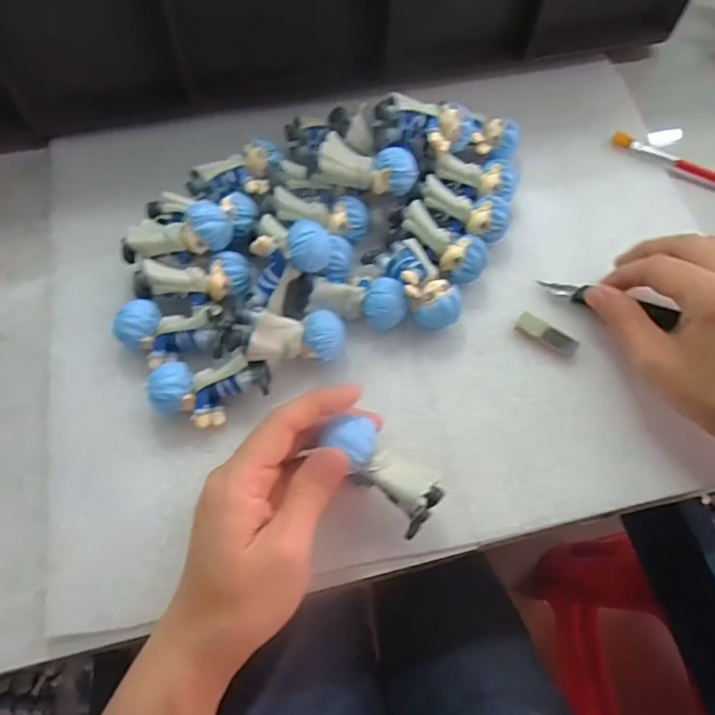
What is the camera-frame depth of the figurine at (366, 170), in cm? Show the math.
Edges: (316, 153), (417, 178)
Physical size parallel to the image plane: about 6.1 cm
Size in pixels = sqrt((417 - 316)^2 + (178 - 153)^2) = 104 px
Focal length: about 570 px
Distance = focal length * physical size / size in pixels = 570 * 6.1 / 104 = 33.4 cm
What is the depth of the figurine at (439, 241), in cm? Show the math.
Edges: (407, 205), (480, 275)
Physical size parallel to the image plane: about 6.1 cm
Size in pixels = sqrt((480 - 407)^2 + (275 - 205)^2) = 101 px
Distance = focal length * physical size / size in pixels = 570 * 6.1 / 101 = 34.4 cm
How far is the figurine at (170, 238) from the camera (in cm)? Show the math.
Edges: (121, 241), (233, 222)
Physical size parallel to the image plane: about 6.3 cm
Size in pixels = sqrt((233 - 121)^2 + (241 - 222)^2) = 114 px
Distance = focal length * physical size / size in pixels = 570 * 6.3 / 114 = 31.5 cm
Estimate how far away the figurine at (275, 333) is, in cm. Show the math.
Edges: (220, 336), (345, 336)
Physical size parallel to the image plane: about 6.7 cm
Size in pixels = 345 - 220 = 125 px
Distance = focal length * physical size / size in pixels = 570 * 6.7 / 125 = 30.6 cm
